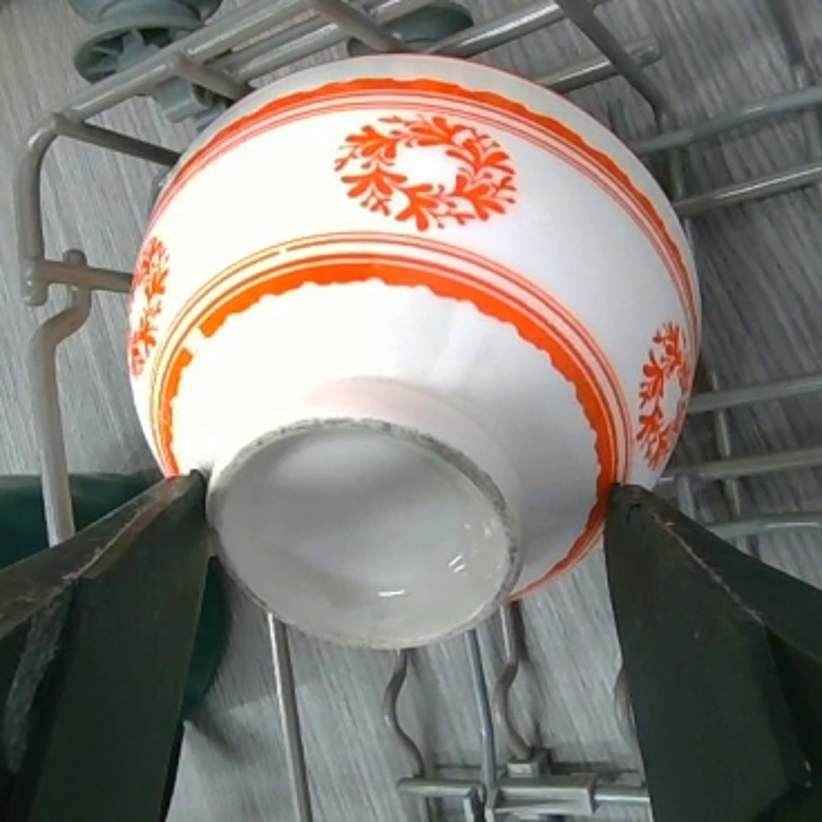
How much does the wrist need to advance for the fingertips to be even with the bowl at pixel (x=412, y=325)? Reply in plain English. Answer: The forward distance from the fingertips along the gripper's pointing direction to the bowl at pixel (x=412, y=325) is 0.007 m.
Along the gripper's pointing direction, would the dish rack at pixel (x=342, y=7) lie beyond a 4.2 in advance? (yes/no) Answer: No.
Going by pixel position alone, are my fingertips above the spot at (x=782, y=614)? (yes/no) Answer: Yes.
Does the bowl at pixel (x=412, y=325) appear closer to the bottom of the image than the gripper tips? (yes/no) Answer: No.
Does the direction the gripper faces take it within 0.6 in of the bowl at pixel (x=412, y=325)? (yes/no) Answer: No.
